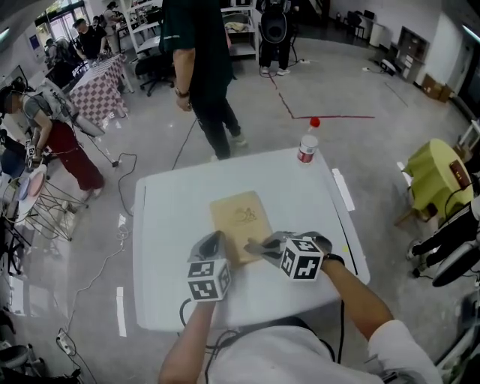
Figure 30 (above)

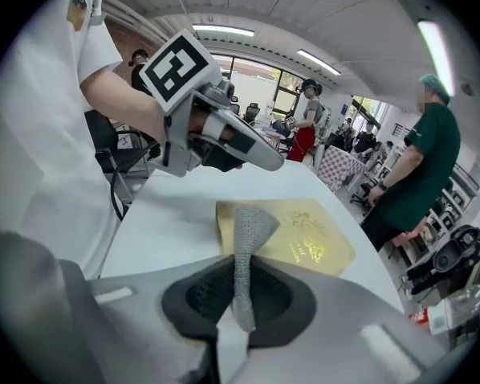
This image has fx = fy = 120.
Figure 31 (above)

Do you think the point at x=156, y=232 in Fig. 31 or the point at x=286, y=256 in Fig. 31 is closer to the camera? the point at x=286, y=256 in Fig. 31
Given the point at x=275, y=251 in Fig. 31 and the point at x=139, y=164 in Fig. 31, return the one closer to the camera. the point at x=275, y=251 in Fig. 31
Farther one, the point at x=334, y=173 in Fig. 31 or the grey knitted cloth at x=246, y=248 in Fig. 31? the point at x=334, y=173 in Fig. 31
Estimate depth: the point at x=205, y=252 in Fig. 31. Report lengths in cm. 17.6 centimeters
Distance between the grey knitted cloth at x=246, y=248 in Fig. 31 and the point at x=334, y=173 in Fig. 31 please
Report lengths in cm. 281.8 centimeters
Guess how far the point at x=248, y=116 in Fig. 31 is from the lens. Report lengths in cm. 334.9 centimeters
